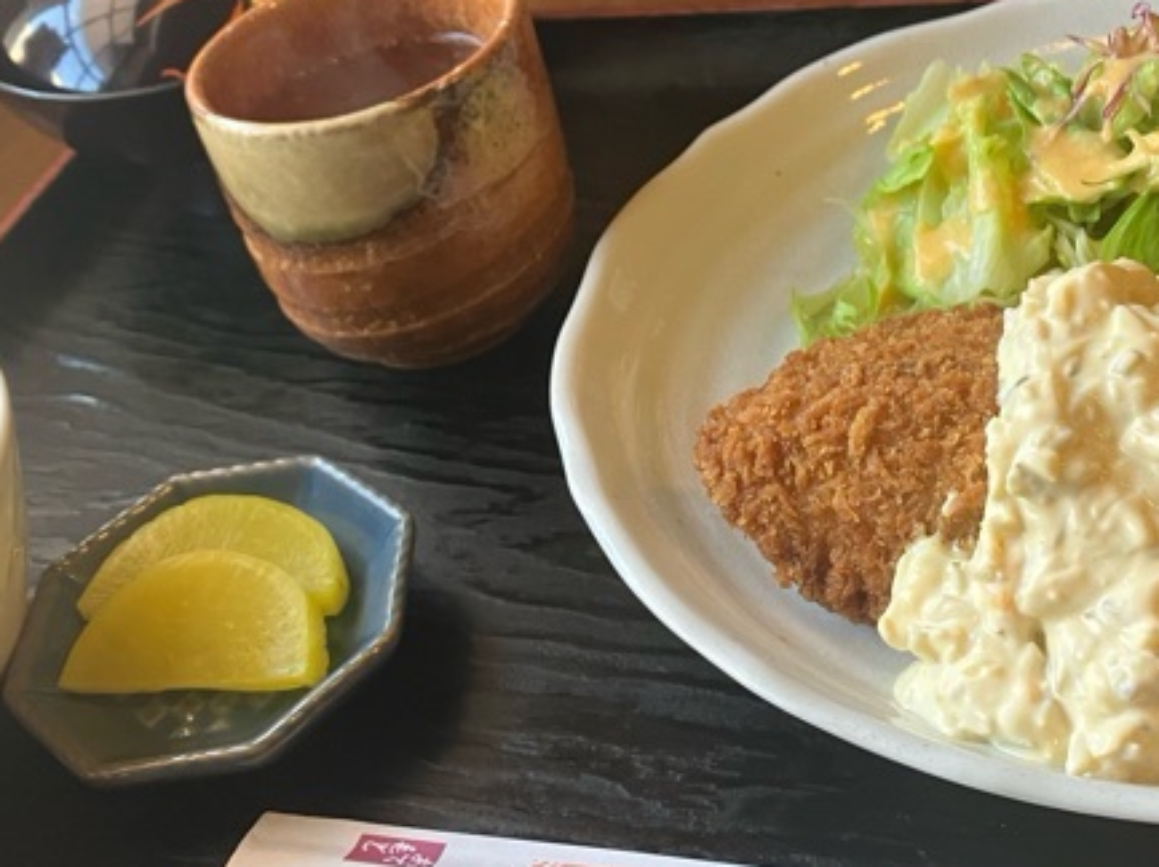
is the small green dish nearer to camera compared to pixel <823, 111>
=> Yes.
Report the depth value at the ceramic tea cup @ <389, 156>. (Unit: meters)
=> 0.443
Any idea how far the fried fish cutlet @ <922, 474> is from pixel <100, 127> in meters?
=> 0.225
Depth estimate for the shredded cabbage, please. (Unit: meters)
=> 0.451
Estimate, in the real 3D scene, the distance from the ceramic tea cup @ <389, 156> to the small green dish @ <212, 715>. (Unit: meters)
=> 0.117
